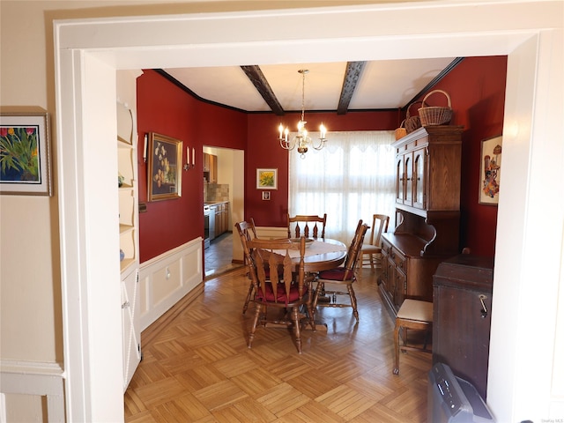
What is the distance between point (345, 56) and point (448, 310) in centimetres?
157

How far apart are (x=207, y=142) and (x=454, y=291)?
4.12 metres

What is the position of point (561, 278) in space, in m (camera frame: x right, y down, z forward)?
(0.97, 0.23, 1.14)

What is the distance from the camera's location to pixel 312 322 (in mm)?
3297

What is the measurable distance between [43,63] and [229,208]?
8.63 m

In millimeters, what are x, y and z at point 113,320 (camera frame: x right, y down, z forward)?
(-760, 490, 1479)

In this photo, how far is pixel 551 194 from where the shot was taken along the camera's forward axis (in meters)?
1.10

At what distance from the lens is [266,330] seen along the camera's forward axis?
336 centimetres

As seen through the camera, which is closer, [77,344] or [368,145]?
[77,344]

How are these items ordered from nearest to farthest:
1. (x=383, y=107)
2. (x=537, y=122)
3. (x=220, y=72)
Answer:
(x=537, y=122) < (x=220, y=72) < (x=383, y=107)

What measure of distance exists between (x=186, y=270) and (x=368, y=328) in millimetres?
2401

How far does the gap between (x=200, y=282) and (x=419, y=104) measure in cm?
409

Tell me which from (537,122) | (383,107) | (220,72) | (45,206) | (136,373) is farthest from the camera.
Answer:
(383,107)

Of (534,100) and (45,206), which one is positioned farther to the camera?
(45,206)

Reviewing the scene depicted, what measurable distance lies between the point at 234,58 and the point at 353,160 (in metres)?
4.60

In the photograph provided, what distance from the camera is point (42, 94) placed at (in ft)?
4.11

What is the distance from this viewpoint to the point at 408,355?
113 inches

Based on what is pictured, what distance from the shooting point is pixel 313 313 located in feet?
11.5

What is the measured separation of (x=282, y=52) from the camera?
1.23m

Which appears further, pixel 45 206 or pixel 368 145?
pixel 368 145

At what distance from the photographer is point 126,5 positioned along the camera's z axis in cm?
121

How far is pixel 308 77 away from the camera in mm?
4004

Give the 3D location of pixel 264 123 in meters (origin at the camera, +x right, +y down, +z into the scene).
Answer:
(-0.31, -1.57, 5.88)
